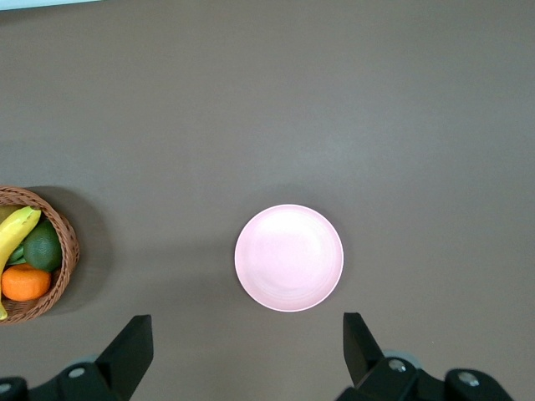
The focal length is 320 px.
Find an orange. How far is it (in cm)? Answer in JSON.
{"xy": [25, 283], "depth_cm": 55.5}
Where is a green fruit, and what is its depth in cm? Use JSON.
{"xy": [42, 242], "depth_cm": 55.1}
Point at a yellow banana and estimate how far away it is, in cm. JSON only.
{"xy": [21, 221], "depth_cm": 54.0}
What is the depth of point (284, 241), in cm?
60.3
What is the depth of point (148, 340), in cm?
14.7
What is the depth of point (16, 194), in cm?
54.7
